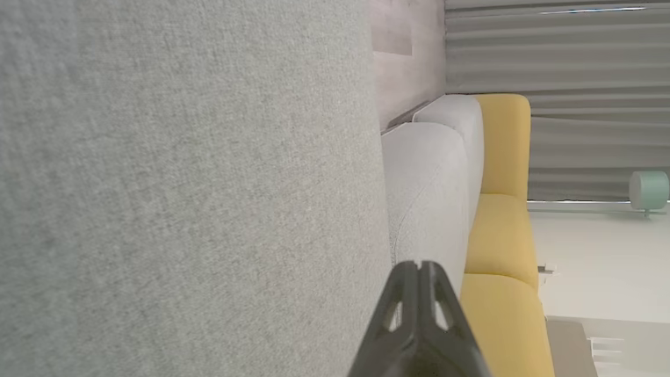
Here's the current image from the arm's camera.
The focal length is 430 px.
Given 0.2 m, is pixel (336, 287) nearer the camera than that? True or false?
False.
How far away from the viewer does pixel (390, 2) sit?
About 1.86 m.
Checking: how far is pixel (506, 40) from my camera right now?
About 3.31 m.
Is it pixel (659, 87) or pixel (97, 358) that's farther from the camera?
Pixel (659, 87).
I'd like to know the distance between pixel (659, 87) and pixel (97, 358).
About 3.89 m.
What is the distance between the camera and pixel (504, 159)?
About 2.69 m.
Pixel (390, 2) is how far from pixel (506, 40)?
About 1.86 m.
